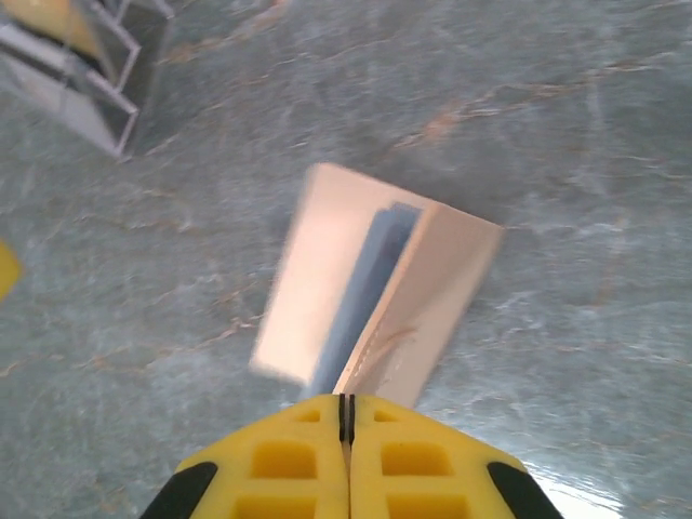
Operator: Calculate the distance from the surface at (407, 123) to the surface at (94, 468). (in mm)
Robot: Roughly 310 mm
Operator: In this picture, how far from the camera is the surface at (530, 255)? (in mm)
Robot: Roughly 179 mm
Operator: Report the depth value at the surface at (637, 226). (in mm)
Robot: Roughly 164 mm
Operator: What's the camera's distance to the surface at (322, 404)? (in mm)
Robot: Roughly 83 mm
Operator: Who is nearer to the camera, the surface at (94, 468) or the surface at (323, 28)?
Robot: The surface at (323, 28)
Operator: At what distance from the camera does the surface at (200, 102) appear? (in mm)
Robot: Roughly 245 mm
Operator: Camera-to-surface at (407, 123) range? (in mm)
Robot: Roughly 198 mm
